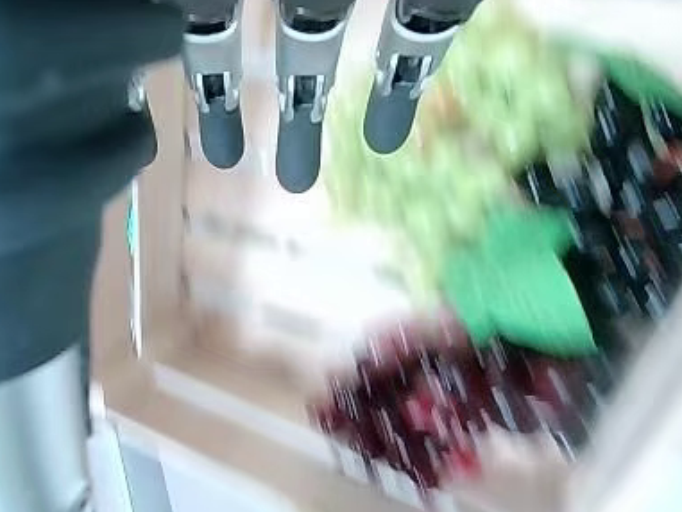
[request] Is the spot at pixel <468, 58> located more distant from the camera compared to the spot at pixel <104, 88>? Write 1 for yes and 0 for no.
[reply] 1
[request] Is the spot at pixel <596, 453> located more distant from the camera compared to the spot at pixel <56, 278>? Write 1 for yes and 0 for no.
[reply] 1
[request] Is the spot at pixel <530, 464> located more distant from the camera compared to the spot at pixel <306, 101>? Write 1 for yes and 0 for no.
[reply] 1
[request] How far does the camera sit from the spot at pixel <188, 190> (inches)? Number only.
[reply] 15.7
